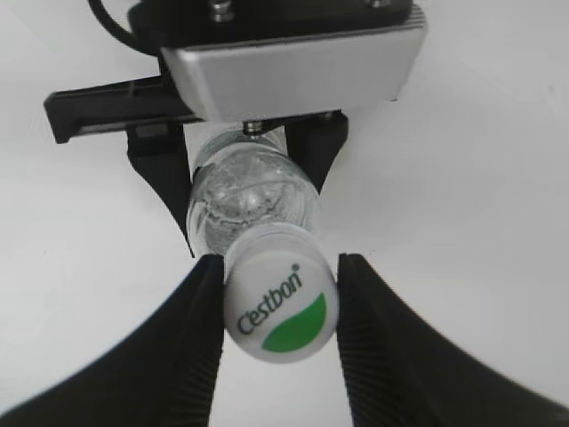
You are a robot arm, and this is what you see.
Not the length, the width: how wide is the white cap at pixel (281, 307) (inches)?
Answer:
About 1.1 inches across.
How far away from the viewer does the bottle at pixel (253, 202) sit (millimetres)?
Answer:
Somewhere near 165 millimetres.
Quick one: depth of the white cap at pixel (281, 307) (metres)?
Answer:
0.108 metres.
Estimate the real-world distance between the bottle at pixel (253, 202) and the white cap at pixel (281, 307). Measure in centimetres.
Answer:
About 6.4 centimetres, straight-line.
